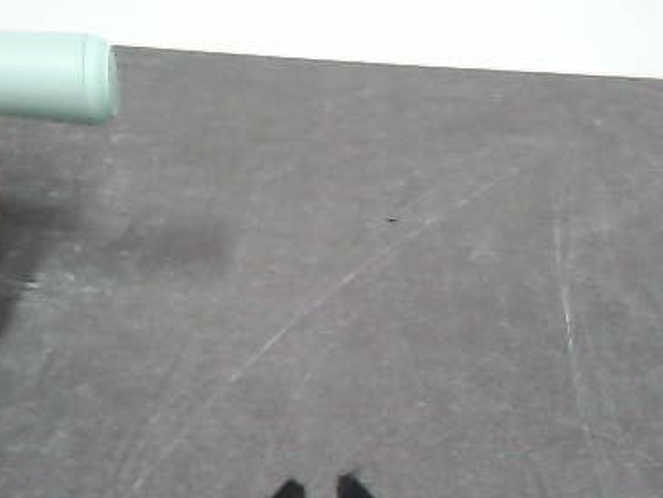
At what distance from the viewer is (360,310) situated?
0.38 m

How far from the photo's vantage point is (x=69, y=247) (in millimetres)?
410

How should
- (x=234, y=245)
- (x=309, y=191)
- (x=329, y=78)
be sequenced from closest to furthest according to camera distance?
(x=234, y=245) < (x=309, y=191) < (x=329, y=78)

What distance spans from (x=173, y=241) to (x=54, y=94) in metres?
0.14

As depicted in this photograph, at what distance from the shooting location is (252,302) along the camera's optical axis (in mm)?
381

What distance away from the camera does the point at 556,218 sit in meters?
0.48

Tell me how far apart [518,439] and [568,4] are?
49.3 centimetres

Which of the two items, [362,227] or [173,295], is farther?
[362,227]

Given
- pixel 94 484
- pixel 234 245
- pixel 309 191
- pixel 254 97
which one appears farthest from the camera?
pixel 254 97

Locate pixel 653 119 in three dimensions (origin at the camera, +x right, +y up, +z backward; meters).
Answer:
(0.252, 0.101, -0.652)

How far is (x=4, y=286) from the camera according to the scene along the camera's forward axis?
375 mm

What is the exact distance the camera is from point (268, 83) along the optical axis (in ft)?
2.16

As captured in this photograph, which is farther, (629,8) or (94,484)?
(629,8)

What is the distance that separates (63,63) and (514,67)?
514 mm

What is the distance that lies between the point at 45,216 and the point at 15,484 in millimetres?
198

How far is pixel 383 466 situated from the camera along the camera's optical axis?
29.3 centimetres

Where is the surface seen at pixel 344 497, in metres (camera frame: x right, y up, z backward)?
(0.002, -0.035, -0.112)

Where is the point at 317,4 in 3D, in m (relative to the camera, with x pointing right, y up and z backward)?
(-0.012, 0.206, -0.704)

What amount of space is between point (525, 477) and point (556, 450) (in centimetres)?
2.2

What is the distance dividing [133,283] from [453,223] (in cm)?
18.7

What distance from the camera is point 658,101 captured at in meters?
0.70

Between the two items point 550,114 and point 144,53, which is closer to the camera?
point 550,114

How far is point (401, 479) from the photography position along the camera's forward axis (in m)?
0.29
